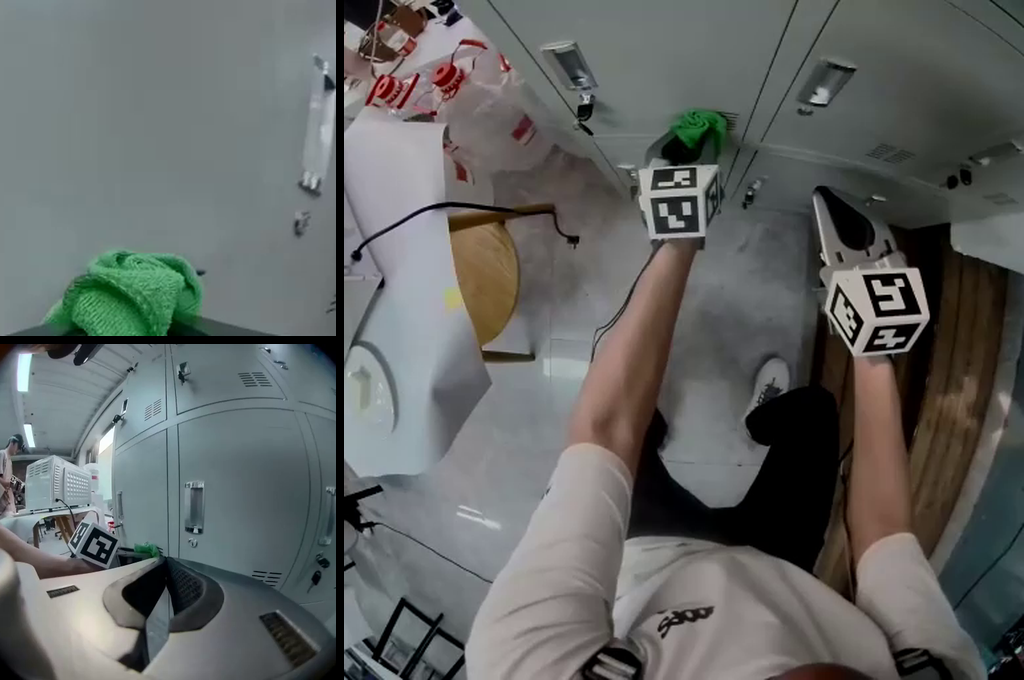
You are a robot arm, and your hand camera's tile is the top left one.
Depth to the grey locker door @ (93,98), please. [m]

The camera is 0.099 m from the grey locker door @ (93,98).

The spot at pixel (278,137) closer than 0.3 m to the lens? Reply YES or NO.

YES

